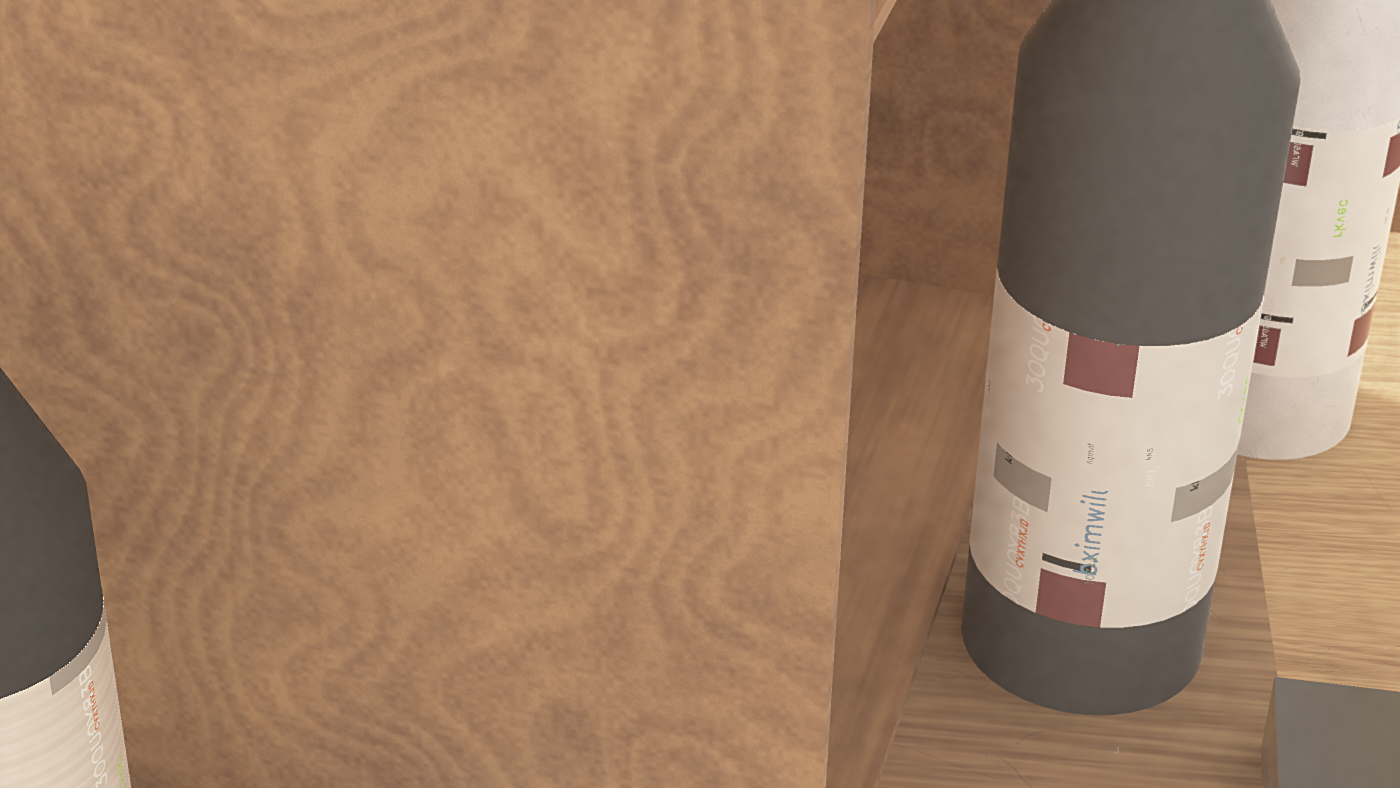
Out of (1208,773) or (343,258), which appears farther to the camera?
(1208,773)

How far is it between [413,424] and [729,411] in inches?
3.70

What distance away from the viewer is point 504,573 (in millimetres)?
719

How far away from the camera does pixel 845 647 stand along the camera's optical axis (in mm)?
903

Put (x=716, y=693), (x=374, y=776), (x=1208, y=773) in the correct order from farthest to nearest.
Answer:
(x=1208, y=773) > (x=374, y=776) > (x=716, y=693)

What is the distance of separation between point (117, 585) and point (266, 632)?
0.162ft

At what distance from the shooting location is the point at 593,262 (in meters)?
0.65

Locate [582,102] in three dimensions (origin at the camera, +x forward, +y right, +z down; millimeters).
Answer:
(626, -29, -73)

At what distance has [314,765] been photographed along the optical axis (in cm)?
78.5

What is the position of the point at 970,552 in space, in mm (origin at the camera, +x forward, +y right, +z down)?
(897, 97, 57)

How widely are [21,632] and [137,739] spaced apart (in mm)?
162

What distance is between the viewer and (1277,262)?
0.96m

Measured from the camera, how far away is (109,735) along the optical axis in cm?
69.7

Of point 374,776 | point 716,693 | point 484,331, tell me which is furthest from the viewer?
point 374,776

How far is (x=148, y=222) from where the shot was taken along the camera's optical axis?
0.69m

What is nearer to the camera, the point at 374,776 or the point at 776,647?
the point at 776,647

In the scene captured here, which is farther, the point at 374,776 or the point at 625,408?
the point at 374,776

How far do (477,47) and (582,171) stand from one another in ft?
0.13

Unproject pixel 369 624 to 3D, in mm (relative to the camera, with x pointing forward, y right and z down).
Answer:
(745, -98, 68)

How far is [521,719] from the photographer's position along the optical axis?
2.456 feet

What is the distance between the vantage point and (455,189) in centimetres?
65.2

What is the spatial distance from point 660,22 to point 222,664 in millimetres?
276

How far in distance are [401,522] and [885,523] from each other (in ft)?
0.96
